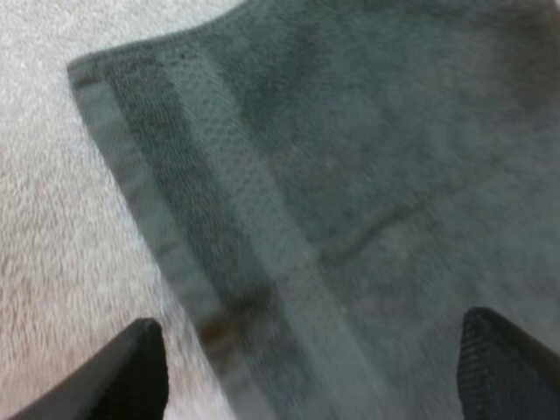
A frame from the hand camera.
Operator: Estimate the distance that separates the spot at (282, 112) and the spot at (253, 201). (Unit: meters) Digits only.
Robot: 0.054
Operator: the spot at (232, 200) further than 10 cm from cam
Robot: yep
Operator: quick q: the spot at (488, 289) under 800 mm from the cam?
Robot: yep
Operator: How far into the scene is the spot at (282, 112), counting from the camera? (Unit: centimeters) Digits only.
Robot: 29.8
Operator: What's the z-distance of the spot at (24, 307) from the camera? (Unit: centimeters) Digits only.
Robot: 25.5
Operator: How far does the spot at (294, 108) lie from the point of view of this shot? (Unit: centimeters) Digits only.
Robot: 29.9
